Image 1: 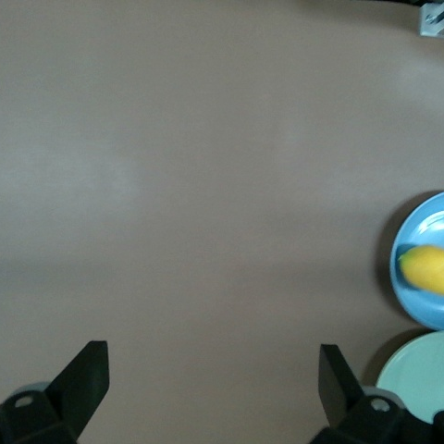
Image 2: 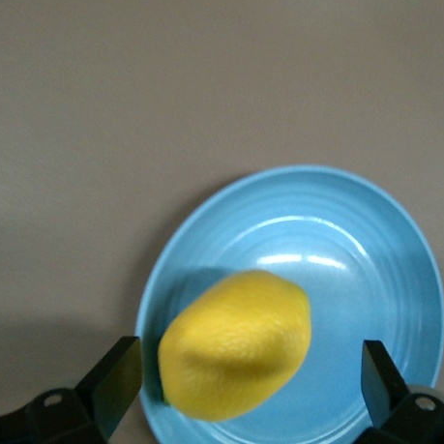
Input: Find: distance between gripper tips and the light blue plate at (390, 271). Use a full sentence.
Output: Measured at the fingertips, my distance to the light blue plate at (390, 271) is 13.0 cm.
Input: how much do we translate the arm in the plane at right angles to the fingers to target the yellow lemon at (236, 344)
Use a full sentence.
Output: Lining the jaws up with the yellow lemon at (236, 344) requires a translation of 0.7 cm to the left and 0.4 cm up.
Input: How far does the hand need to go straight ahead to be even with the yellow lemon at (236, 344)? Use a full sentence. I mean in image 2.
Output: The gripper's remaining advance to be level with the yellow lemon at (236, 344) is 0.5 cm.
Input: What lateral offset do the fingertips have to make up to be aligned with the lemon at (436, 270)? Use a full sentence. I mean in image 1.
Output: To be in line with the lemon at (436, 270), the fingertips should slide 26.1 cm to the right.
